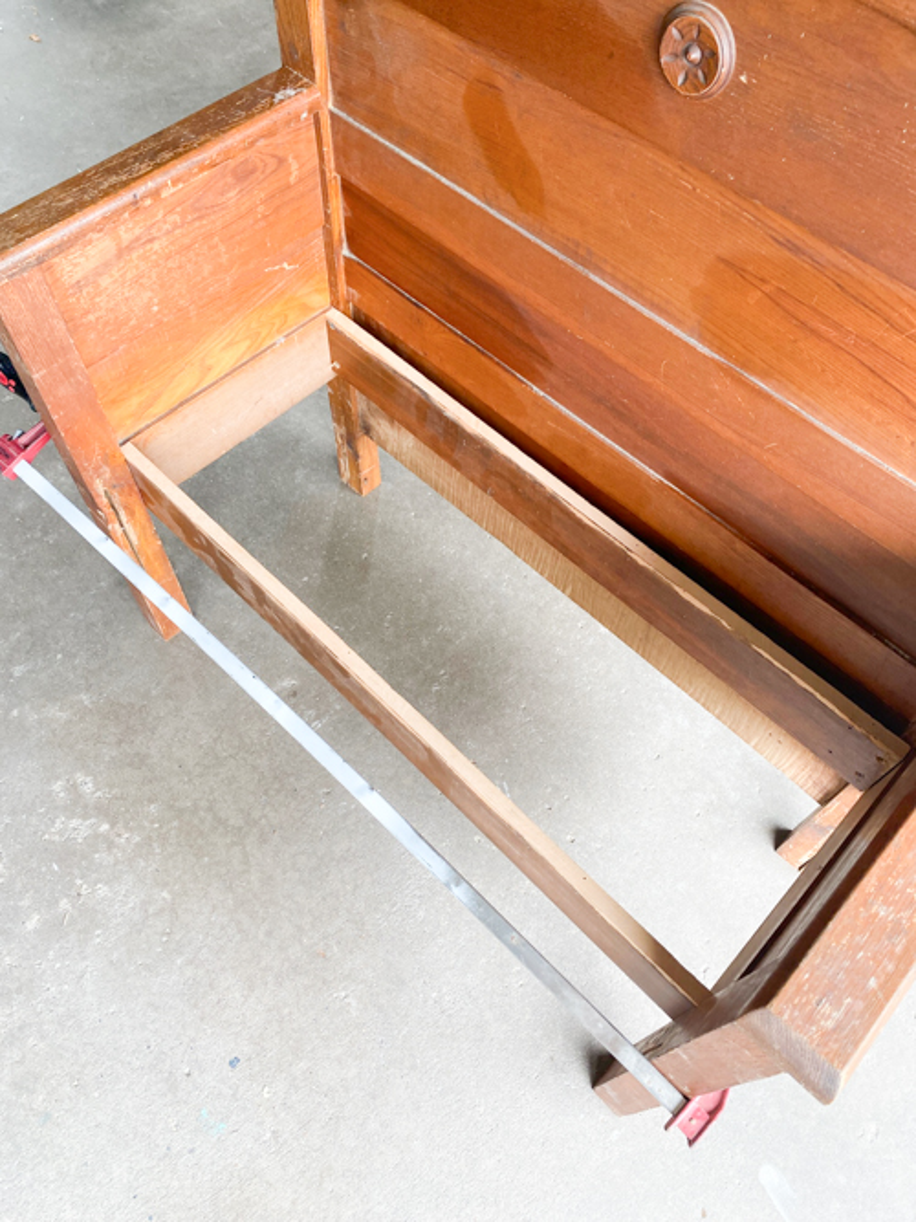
[request] Which one is more in the foreground, the horizontal wood rail at column 425, row 746 or the wooden bench leg at column 698, row 1054?
[A] the horizontal wood rail
[B] the wooden bench leg
[reply] B
[request] Can you estimate how long the horizontal wood rail at column 425, row 746 is?
[A] 3.7 feet
[B] 2.0 feet
[C] 6.8 feet
[reply] A
